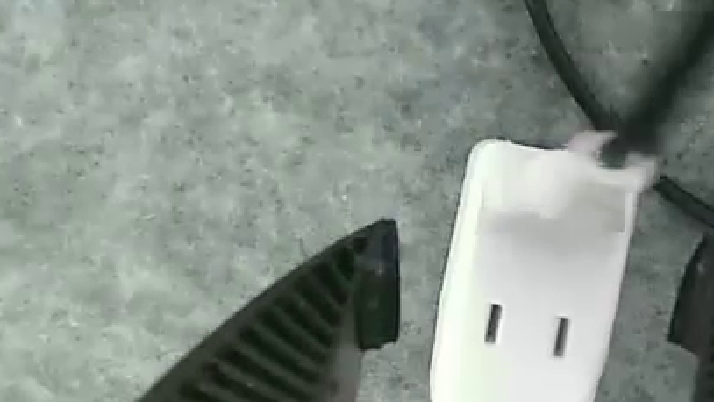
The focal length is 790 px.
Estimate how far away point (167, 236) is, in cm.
16.0
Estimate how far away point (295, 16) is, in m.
0.156
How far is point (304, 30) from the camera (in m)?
0.156
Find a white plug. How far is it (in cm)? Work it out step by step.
Pixel: (544, 218)
Opposite edges: (443, 285), (612, 322)
Size in pixels = √((612 - 443)² + (322 - 285)²) = 173 px
Actual size ≈ 3.0 cm
Depth = focal length × actual size / size in pixels = 790 × 3.0 / 173 = 13.7 cm
